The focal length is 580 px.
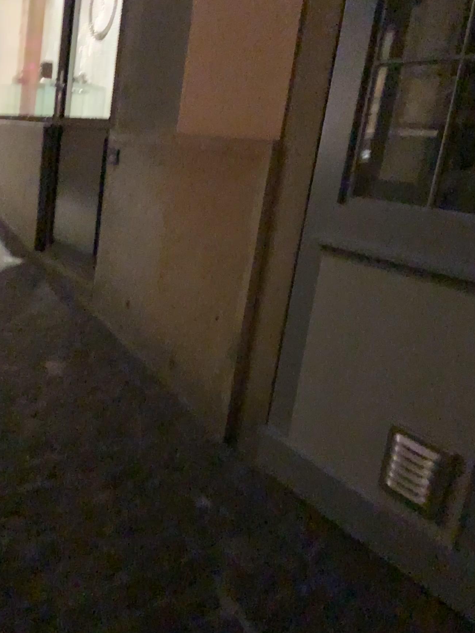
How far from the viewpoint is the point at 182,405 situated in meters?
2.40

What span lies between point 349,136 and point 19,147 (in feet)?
9.82

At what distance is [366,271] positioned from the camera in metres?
1.66

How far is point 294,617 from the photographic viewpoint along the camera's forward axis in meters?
1.51

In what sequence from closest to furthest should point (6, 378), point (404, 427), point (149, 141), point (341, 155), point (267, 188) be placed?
point (404, 427) < point (341, 155) < point (267, 188) < point (6, 378) < point (149, 141)

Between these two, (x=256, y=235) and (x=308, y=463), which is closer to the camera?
(x=308, y=463)

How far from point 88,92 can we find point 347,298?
2520 millimetres

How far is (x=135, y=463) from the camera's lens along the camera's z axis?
1.99m

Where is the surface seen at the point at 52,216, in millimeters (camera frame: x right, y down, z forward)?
(-1176, -639, 3737)

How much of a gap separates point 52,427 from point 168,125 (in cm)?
134

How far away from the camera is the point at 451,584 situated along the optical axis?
146cm

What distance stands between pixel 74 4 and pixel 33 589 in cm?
335

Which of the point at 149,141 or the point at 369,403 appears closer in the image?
the point at 369,403

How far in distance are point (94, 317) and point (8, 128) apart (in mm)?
1894

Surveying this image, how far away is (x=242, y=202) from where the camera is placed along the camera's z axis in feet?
6.78

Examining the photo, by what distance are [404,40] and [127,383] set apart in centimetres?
165

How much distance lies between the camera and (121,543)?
1.64 meters

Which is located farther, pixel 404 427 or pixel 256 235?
pixel 256 235

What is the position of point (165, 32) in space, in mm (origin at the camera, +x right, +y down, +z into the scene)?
(-313, -1238, 2542)

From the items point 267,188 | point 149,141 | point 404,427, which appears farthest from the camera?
point 149,141

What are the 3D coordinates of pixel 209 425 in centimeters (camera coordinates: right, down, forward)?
(-11, 42, 224)

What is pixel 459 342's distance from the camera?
1.43 meters

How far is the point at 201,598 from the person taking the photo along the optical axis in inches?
59.9
